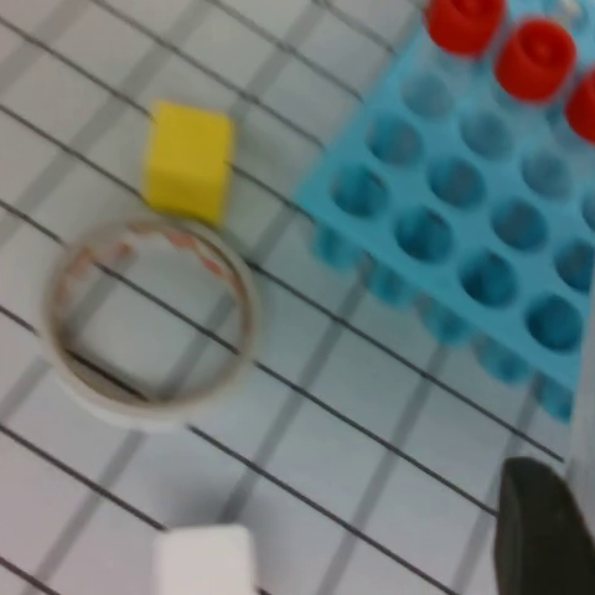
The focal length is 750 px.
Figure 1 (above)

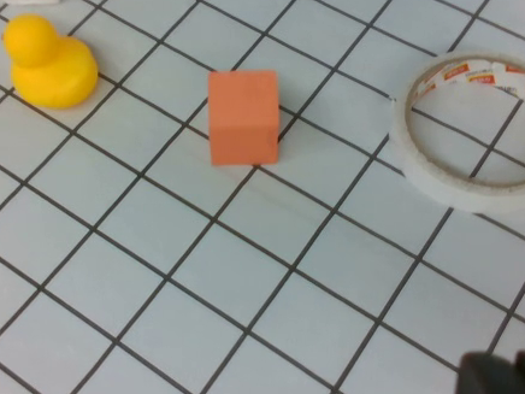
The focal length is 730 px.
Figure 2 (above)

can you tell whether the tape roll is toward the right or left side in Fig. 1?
left
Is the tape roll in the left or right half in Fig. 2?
right
